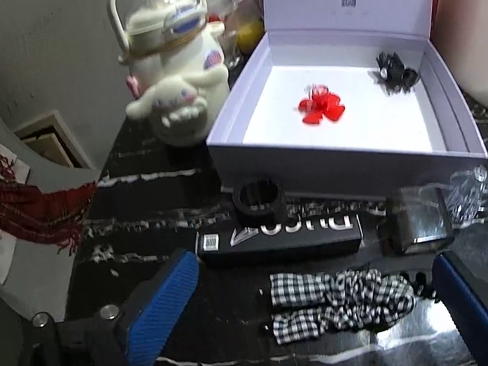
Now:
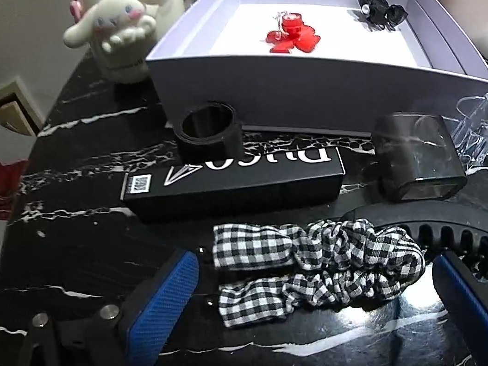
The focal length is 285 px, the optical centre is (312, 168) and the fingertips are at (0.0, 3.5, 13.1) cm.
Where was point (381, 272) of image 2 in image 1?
[385, 306]
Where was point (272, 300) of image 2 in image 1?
[311, 325]
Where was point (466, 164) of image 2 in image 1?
[458, 222]
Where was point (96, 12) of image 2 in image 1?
[155, 94]
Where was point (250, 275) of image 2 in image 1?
[295, 308]
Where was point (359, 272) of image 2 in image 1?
[369, 306]
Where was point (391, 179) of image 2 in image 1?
[397, 236]
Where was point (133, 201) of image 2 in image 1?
[205, 255]
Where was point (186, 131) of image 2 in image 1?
[243, 201]
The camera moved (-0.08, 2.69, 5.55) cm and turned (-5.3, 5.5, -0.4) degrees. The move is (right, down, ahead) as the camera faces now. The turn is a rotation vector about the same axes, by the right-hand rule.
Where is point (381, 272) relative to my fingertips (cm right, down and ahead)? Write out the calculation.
Match in image 1: (385, 306)
Lens distortion: too large to triangulate
Depth ≈ 11.2 cm
Right of the camera ≈ 2.9 cm
Down from the camera ≈ 4.3 cm
Offset = (right, down, depth) − fingertips = (2.9, 4.3, 11.2) − (0.0, 3.5, 13.1) = (2.9, 0.8, -1.9) cm
Is that point where the fingertips would close? maybe
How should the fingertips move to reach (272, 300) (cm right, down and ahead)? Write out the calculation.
Match in image 1: (311, 325)
Lens distortion: too large to triangulate
Depth ≈ 11.1 cm
Right of the camera ≈ -1.7 cm
Down from the camera ≈ 5.6 cm
Offset = (right, down, depth) − fingertips = (-1.7, 5.6, 11.1) − (0.0, 3.5, 13.1) = (-1.7, 2.1, -2.0) cm
Is that point where the fingertips would close? maybe
